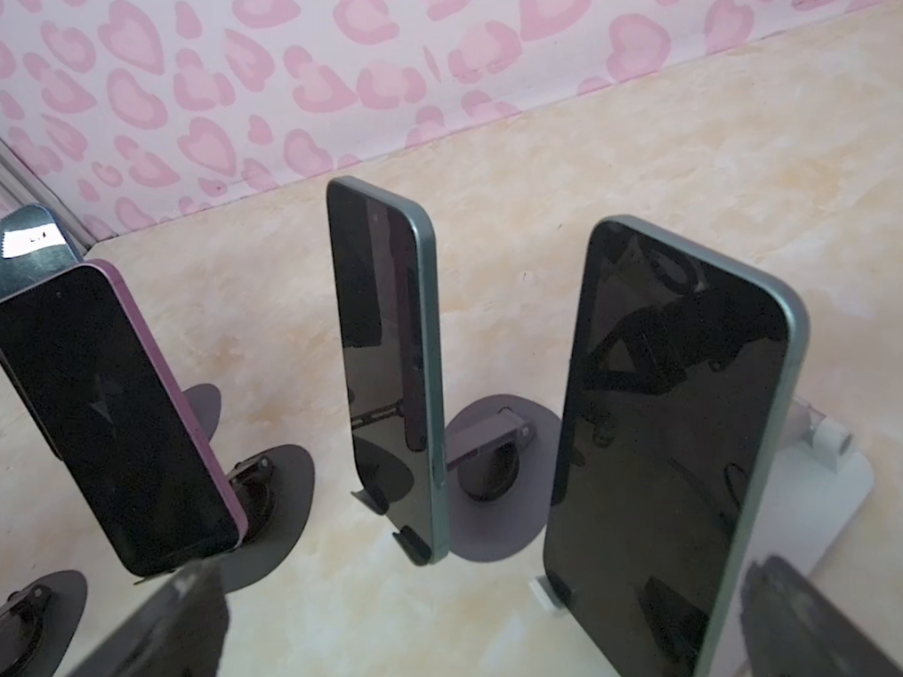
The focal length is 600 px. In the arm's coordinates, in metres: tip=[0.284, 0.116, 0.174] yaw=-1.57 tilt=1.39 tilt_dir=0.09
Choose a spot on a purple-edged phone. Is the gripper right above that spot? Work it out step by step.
Purple-edged phone: at (83, 359)
Going straight down, the gripper lands: below the image
Offset right in the image: about -0.211 m
Offset up in the image: about 0.148 m
Image right, in the arm's axes = (cos(yaw), sin(yaw)) = (cos(-1.57), sin(-1.57)) = (0.001, -1.000)
Image up, in the arm's axes = (-sin(yaw), cos(yaw)) = (1.000, 0.001)
Move = offset right * image right + offset up * image up = -0.211 * (0.001, -1.000) + 0.148 * (1.000, 0.001) = (0.148, 0.211) m
Target = tip + move = (0.284, 0.116) + (0.148, 0.211) = (0.432, 0.327) m
Length of the move = sqrt(0.148^2 + 0.211^2) = 0.258 m
Lined up (within 0.02 m)? 0.258 >= 0.02, so no
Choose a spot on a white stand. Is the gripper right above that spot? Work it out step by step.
White stand: at (818, 489)
Going straight down, the gripper lands: below the image
Offset right in the image: about 0.077 m
Offset up in the image: about 0.086 m
Image right, in the arm's axes = (cos(yaw), sin(yaw)) = (cos(-1.57), sin(-1.57)) = (0.001, -1.000)
Image up, in the arm's axes = (-sin(yaw), cos(yaw)) = (1.000, 0.001)
Move = offset right * image right + offset up * image up = 0.077 * (0.001, -1.000) + 0.086 * (1.000, 0.001) = (0.086, -0.077) m
Target = tip + move = (0.284, 0.116) + (0.086, -0.077) = (0.370, 0.039) m
Length of the move = sqrt(0.086^2 + (-0.077)^2) = 0.115 m
Lined up (within 0.02 m)? 0.115 >= 0.02, so no
